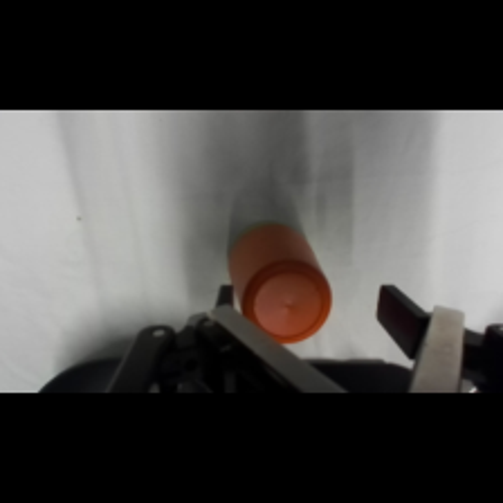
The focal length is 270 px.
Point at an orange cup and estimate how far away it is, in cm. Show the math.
Position in the image: (279, 286)
Edge pixels: (240, 301), (318, 265)
Span in the image = √((318 − 240)² + (301 − 265)²) = 86 px
True span ≈ 5.2 cm
Distance = focal length × true span ÷ span in the image = 270 × 5.2 ÷ 86 = 16.3 cm
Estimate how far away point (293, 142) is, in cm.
23.9
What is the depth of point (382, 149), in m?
0.245
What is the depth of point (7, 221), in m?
0.241
